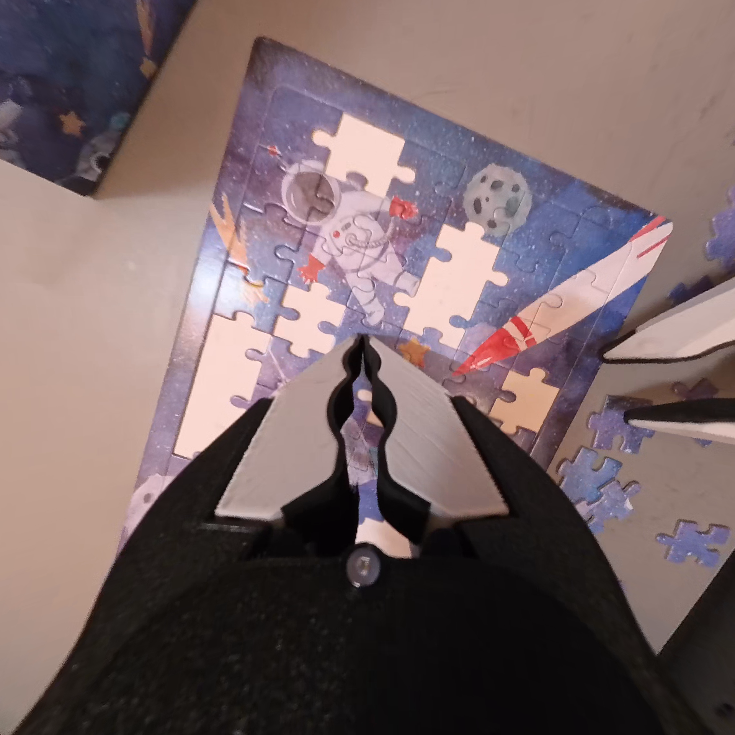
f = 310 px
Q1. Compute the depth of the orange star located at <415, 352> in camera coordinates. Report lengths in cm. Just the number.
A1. 16.3

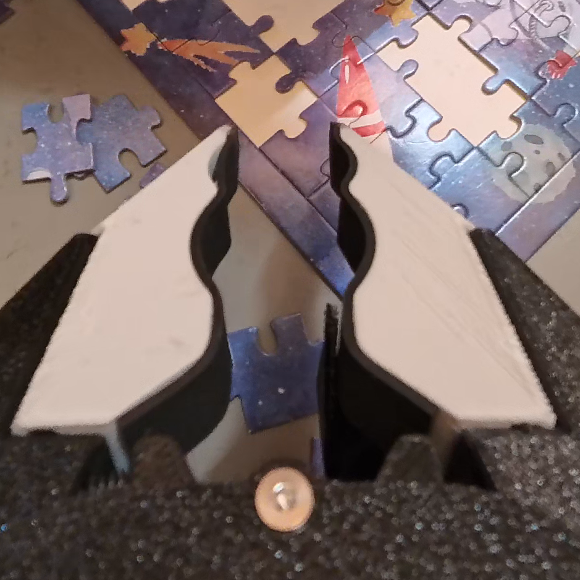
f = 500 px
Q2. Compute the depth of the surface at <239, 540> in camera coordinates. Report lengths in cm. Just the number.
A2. 5.5

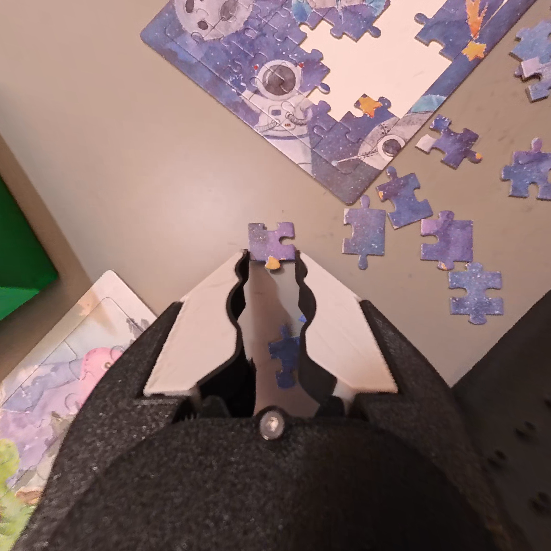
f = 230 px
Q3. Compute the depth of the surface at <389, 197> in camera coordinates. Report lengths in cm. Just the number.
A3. 15.6

